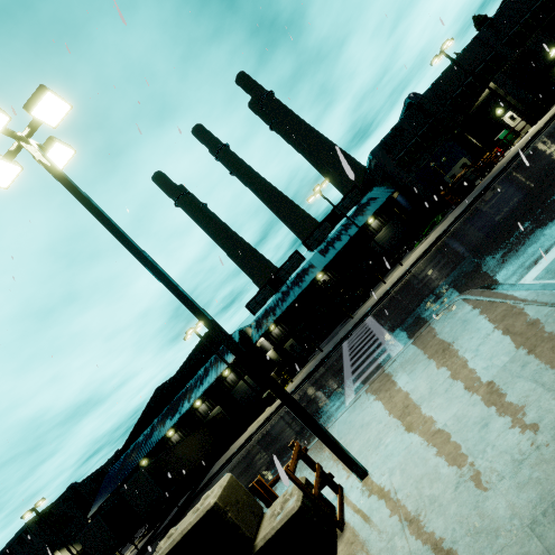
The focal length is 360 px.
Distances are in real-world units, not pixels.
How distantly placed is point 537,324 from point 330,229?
44.6 m

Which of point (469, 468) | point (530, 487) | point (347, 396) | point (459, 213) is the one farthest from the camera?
point (459, 213)

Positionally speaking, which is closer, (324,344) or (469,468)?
(469,468)

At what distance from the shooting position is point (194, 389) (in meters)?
39.0

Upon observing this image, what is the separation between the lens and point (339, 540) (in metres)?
5.55

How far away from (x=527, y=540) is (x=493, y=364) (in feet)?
10.2

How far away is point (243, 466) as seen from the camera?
20.3 m

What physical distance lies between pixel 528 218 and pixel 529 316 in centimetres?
716

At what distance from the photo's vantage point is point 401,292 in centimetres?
2142

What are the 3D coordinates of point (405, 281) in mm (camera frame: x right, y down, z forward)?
(8489, 303, 23529)

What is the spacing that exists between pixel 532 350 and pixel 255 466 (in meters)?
15.6

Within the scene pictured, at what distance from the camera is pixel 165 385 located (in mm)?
43158

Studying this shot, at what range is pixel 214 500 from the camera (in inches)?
236

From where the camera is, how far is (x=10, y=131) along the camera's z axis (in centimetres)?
751

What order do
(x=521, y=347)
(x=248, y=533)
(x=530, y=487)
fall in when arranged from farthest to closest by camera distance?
(x=248, y=533), (x=521, y=347), (x=530, y=487)

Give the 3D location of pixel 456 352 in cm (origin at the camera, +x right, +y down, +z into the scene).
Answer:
(370, 155, 729)

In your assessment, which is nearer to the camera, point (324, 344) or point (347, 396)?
point (347, 396)

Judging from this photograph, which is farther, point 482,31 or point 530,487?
point 482,31

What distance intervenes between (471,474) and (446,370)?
9.96ft

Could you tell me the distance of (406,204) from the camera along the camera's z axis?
1704 inches

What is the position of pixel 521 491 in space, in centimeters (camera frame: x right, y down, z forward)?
(241, 211, 346)

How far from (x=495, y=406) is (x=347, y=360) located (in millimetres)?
14458

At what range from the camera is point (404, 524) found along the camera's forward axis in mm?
4562
